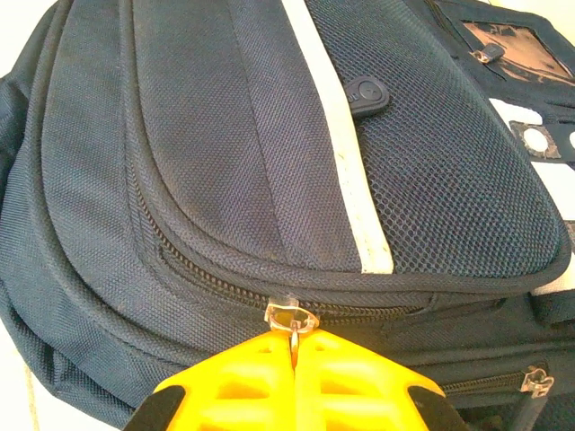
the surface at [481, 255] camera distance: 4.0in.
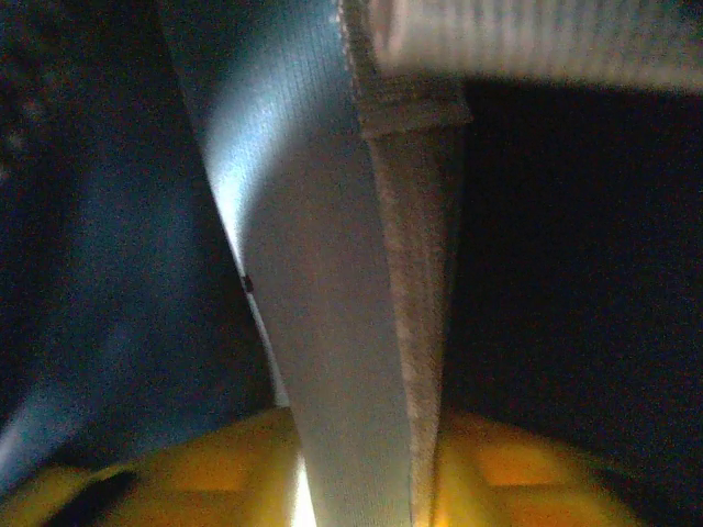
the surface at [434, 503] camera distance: 2.8in.
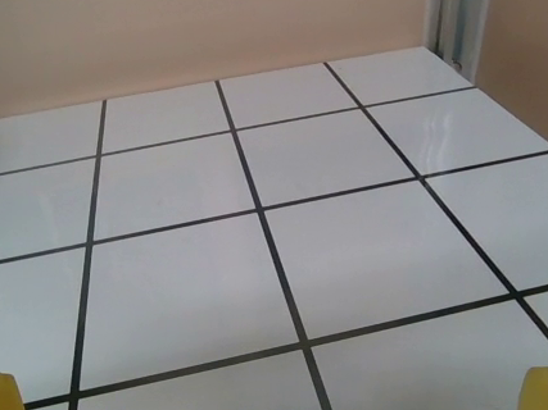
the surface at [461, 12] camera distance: 18.6in.
